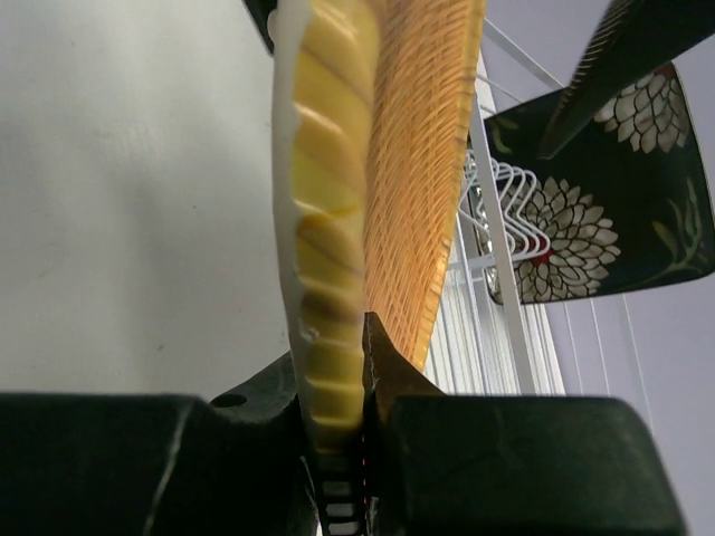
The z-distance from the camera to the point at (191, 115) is 25.4 centimeters.
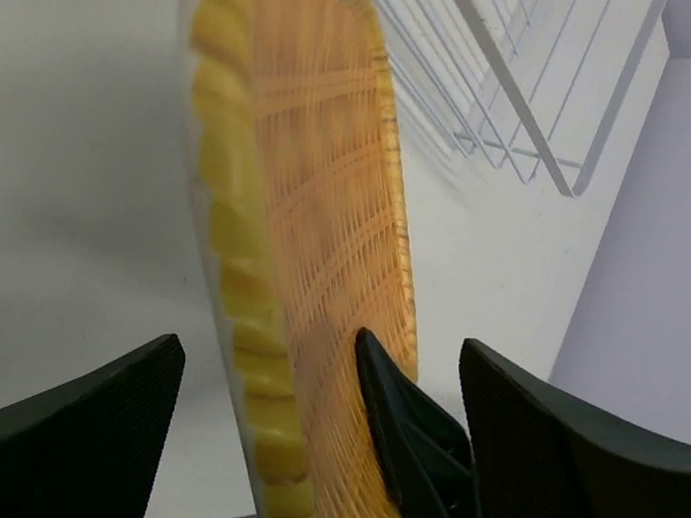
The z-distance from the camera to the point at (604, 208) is 76.6 centimeters.
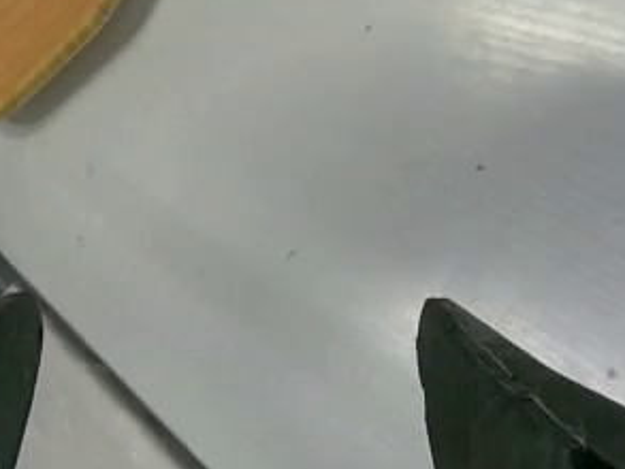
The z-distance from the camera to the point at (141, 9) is 46.5 centimeters.
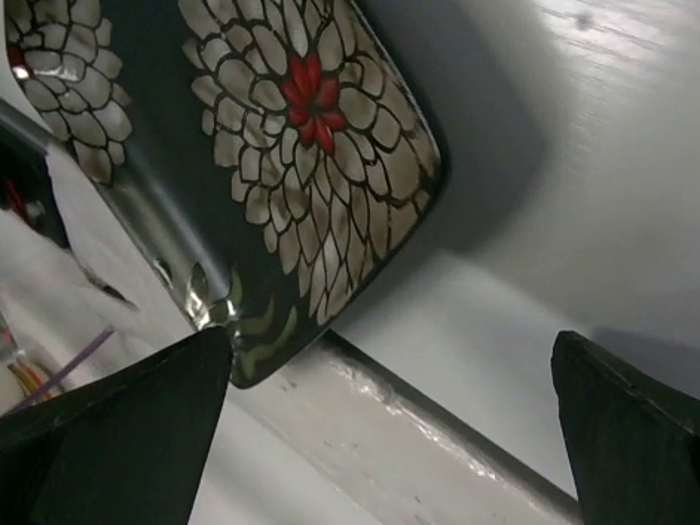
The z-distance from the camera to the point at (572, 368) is 12.5 centimeters.
